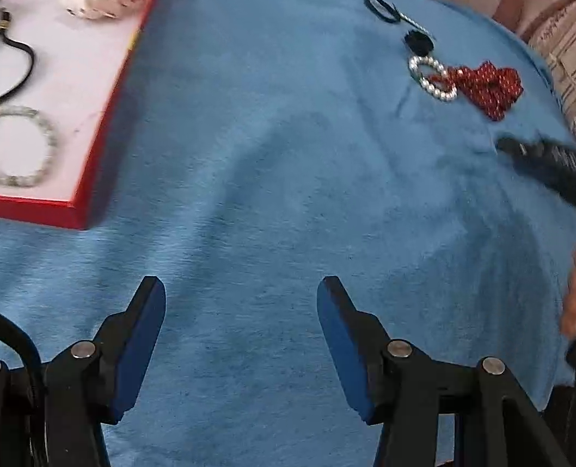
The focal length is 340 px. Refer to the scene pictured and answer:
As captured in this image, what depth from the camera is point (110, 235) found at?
0.494ft

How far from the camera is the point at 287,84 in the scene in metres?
0.24

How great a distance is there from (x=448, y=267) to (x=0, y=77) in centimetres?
34.9

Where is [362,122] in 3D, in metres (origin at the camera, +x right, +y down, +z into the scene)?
(0.061, -0.087, 0.251)

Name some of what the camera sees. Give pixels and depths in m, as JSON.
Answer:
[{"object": "red tray", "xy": [114, 94], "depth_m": 0.160}, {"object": "blue cloth", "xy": [272, 137], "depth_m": 0.211}]

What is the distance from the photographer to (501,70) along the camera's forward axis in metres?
0.33

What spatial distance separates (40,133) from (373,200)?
0.22 meters

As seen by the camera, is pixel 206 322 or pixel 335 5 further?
pixel 335 5

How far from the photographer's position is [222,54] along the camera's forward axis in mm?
230

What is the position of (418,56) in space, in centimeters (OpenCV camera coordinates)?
(16.1, -20.0, 33.1)

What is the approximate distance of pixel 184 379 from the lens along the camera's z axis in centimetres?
14.1

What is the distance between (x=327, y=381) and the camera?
0.16m

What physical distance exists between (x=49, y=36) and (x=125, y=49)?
7.0cm

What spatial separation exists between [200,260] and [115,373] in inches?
3.78

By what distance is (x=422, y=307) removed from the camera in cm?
20.0

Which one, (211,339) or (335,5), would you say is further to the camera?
(335,5)

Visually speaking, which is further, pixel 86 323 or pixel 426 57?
pixel 426 57

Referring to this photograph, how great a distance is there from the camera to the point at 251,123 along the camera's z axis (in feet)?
0.69
